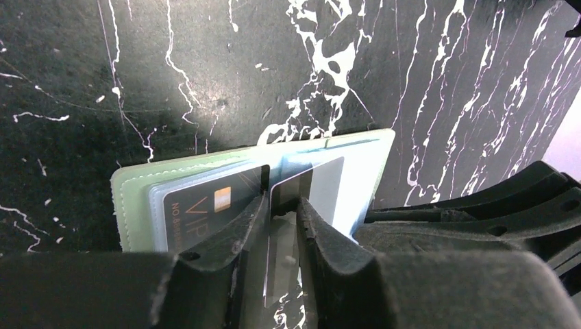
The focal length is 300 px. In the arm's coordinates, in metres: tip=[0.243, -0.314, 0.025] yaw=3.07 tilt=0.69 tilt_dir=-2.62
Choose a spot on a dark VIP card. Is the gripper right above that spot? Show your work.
Dark VIP card: pixel (202, 205)
Where the gripper would land: (280, 202)
Error right in the image ≈ -0.038 m
Error up in the image ≈ 0.012 m
Image right, in the arm's axes = (cos(yaw), sin(yaw)) = (cos(3.07), sin(3.07)) = (-0.997, 0.072)
Image up, in the arm's axes = (-sin(yaw), cos(yaw)) = (-0.072, -0.997)
Move = error right * image right + error up * image up = -0.038 * (-0.997, 0.072) + 0.012 * (-0.072, -0.997) = (0.037, -0.015) m
Goal = tip + move = (0.243, -0.314) + (0.037, -0.015) = (0.280, -0.329) m
Distance to move = sqrt(0.037^2 + (-0.015)^2) = 0.040 m
Lined up (within 0.02 m)? 0.040 >= 0.02, so no
